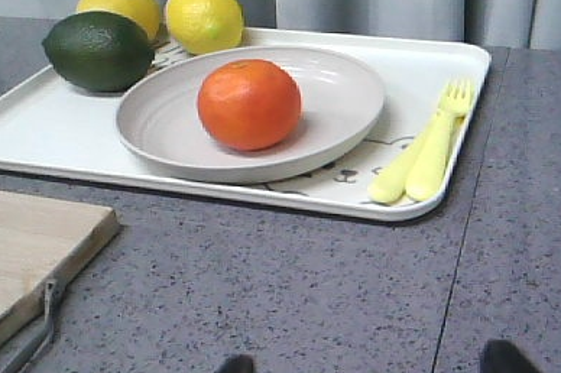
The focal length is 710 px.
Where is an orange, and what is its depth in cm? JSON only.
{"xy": [249, 104], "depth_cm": 47.6}
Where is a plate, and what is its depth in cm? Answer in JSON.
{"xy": [159, 129], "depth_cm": 55.2}
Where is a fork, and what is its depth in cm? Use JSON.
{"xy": [427, 174], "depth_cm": 46.6}
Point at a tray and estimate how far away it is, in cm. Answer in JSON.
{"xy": [2, 136], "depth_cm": 55.4}
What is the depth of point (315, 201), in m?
0.442
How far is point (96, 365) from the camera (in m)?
0.356
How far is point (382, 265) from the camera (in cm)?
40.9
